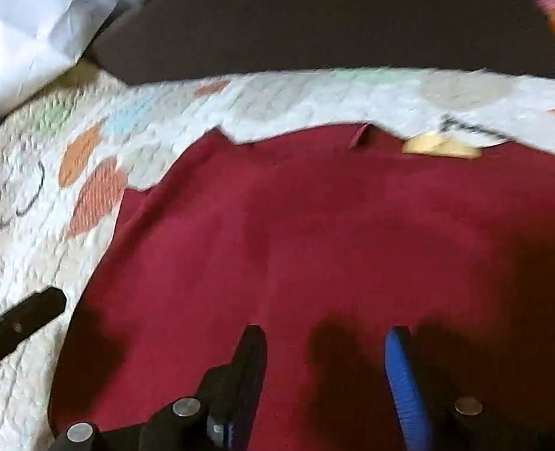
Do you have the shirt in sight? -> Yes.
Would the spot at pixel (211,41) be farther from the viewpoint than the spot at pixel (515,412)? -> Yes.
the depth at the spot at pixel (176,205)? -> About 9.3 inches.
